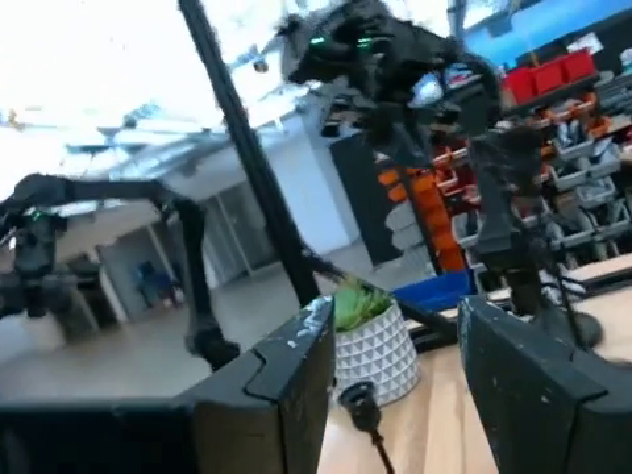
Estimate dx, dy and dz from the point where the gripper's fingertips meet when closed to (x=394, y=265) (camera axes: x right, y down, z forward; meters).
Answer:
(0.806, 0.276, 4.320)

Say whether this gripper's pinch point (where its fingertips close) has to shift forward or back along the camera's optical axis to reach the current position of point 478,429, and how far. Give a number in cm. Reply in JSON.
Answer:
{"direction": "forward", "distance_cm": 37.5}

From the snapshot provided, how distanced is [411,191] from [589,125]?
1.048 meters

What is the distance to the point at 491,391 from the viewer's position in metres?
0.082

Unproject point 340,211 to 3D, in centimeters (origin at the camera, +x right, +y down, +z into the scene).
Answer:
(28.0, -28.3, 473.4)

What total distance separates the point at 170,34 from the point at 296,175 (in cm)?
178.3

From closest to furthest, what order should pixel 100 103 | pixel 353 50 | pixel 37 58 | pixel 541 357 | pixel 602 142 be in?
pixel 541 357, pixel 353 50, pixel 602 142, pixel 37 58, pixel 100 103

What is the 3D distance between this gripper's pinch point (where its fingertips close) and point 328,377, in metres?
0.024

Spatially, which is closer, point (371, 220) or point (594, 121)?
point (594, 121)

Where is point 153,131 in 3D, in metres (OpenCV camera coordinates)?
(-1.672, -1.099, 4.600)

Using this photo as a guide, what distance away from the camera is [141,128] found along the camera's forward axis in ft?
14.850

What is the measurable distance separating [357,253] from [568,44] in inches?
114.94

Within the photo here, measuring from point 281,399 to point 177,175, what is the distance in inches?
200.94

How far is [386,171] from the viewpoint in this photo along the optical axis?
2.786 metres

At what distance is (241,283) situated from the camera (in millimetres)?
5250

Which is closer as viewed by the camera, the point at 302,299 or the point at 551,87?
the point at 302,299

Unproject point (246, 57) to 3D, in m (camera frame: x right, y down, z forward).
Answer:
(-0.591, -1.564, 3.794)

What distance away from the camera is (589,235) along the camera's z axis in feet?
6.584

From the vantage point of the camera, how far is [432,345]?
0.727 meters

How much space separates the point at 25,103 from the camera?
3866 mm

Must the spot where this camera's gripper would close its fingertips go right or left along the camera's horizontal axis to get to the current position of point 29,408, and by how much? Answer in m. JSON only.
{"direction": "left", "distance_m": 0.044}

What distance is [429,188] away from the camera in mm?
2660

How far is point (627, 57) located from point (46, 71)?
505.6 centimetres

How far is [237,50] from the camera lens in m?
3.779

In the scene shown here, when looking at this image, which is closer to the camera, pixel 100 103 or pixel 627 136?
pixel 627 136

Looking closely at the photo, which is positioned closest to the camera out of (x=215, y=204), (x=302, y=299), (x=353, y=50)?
(x=353, y=50)

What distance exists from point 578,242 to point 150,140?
418.7 cm
